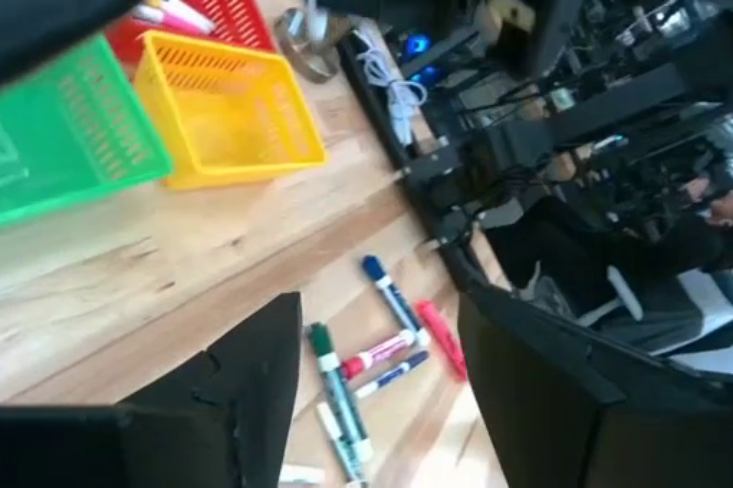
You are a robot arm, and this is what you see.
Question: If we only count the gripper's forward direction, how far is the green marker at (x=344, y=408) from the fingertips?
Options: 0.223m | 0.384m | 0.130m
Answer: 0.223m

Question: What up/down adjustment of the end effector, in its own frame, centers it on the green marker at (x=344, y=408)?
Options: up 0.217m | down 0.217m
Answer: down 0.217m

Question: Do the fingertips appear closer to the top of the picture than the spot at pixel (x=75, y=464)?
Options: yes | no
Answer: yes

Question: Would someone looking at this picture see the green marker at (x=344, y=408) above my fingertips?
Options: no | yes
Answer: no

